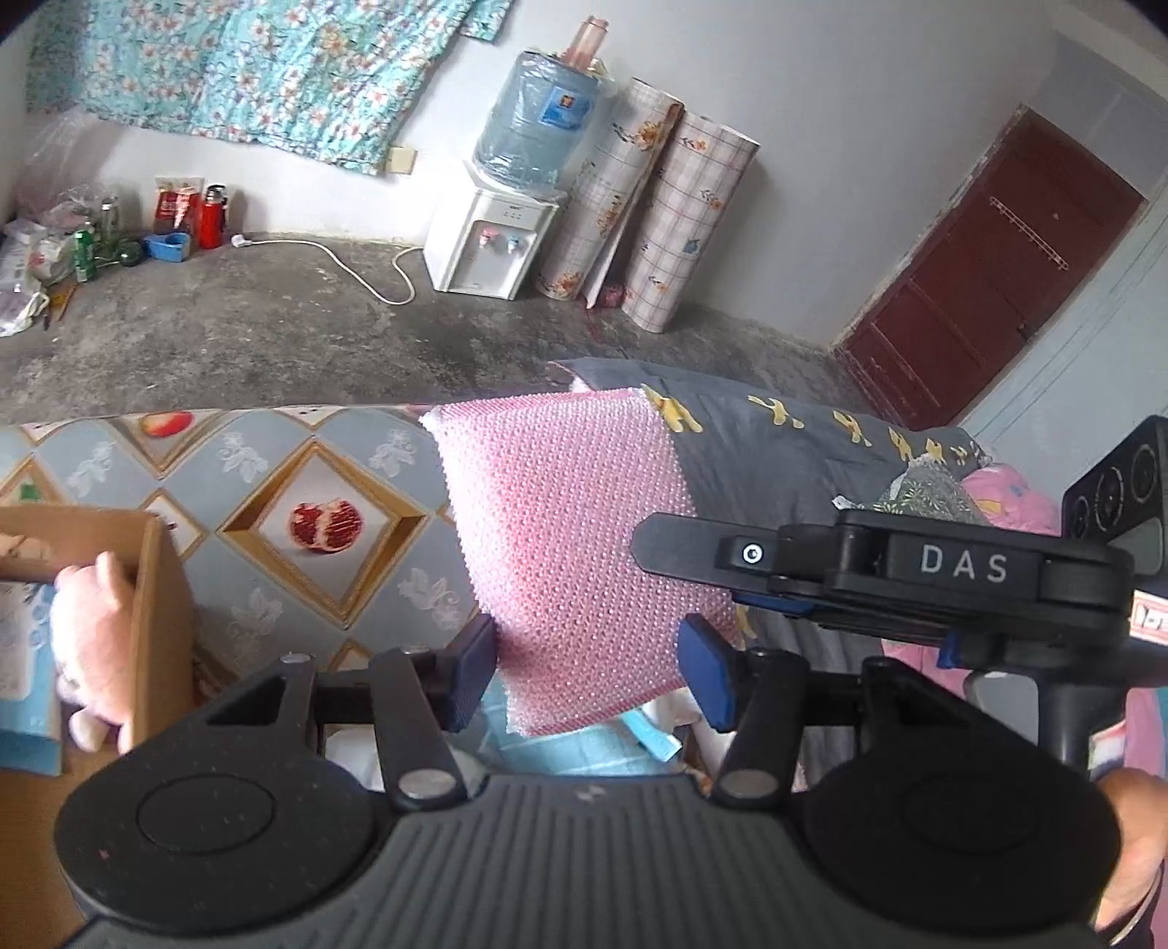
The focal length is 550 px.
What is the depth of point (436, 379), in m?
1.243
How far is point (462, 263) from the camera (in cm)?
142.1
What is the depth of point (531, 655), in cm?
14.6
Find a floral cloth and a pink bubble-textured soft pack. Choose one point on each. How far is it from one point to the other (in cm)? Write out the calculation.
Floral cloth: at (322, 80), depth ≈ 98.5 cm
Pink bubble-textured soft pack: at (553, 479), depth ≈ 15.9 cm
Offset in the image plane ≈ 130.1 cm
Depth offset = 98.5 - 15.9 = 82.6 cm
Total distance = sqrt(offset in the image plane^2 + depth offset^2) = sqrt(130.1^2 + 82.6^2) = 154.1 cm
